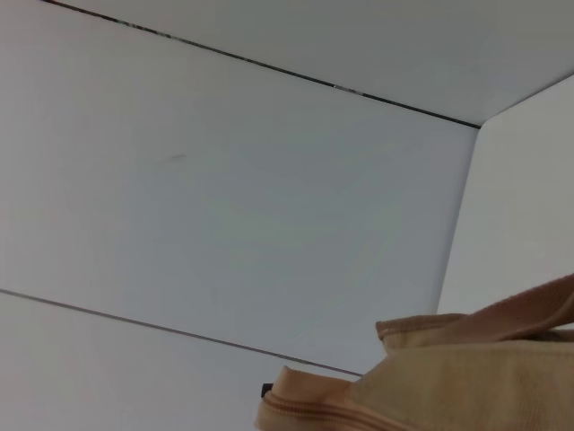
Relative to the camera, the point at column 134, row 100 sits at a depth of 758 millimetres.
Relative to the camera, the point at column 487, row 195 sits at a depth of 725 millimetres.
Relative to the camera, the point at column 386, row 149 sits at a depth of 795 millimetres.
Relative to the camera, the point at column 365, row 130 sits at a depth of 793 millimetres.
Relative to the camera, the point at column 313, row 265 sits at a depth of 772 millimetres.
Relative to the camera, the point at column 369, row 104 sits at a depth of 796 millimetres.
